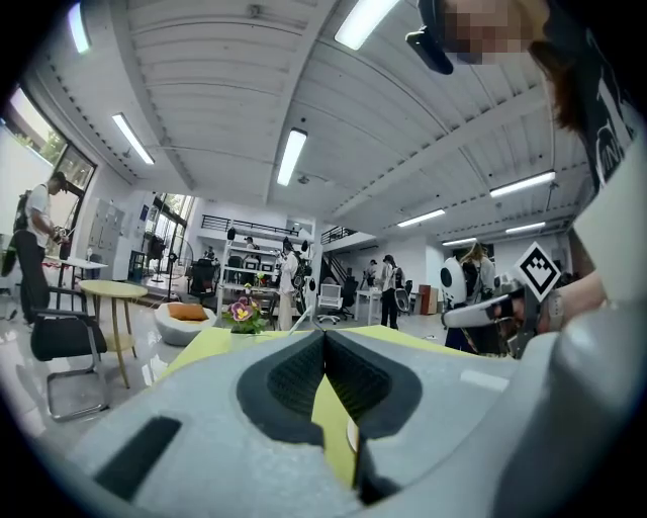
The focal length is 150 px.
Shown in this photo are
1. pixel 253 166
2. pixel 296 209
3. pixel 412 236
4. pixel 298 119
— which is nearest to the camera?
pixel 298 119

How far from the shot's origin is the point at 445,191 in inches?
102.11

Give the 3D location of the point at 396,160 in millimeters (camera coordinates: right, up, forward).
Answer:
(1177, 1549, 2108)

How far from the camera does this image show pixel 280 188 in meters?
3.27

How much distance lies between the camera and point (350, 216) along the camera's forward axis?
4.43m

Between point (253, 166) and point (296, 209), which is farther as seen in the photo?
point (296, 209)

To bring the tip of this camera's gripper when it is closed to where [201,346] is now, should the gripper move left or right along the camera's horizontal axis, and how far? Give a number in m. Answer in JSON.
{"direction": "left", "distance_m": 0.352}

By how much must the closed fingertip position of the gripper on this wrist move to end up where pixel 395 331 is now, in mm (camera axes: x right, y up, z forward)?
(335, -310, 540)

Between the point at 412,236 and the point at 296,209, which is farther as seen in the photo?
the point at 412,236

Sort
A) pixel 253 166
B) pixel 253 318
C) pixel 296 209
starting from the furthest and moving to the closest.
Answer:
pixel 296 209 > pixel 253 166 > pixel 253 318

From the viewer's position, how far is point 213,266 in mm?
2969

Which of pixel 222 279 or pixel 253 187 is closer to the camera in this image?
pixel 222 279

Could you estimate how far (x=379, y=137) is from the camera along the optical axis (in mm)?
1736

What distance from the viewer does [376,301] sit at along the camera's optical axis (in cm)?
439.1

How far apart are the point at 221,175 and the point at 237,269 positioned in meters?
2.05

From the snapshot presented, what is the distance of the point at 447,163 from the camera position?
187.8 centimetres

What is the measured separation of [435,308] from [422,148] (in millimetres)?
5212

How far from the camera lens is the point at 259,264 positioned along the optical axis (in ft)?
10.13

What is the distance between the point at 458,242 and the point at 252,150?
6.60 metres

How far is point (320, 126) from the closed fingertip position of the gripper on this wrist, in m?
2.36

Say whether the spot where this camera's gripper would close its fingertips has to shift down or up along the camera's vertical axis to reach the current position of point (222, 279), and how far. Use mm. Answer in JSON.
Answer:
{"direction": "down", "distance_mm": 412}

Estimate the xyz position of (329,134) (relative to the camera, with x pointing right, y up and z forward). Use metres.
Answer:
(0.068, 1.691, 1.792)

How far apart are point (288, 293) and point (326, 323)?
4.479 ft

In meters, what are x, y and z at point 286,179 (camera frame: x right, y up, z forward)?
(-0.611, 1.244, 2.305)

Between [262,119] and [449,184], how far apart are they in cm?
339.4

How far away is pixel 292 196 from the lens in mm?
3597

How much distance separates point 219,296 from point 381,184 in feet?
12.05
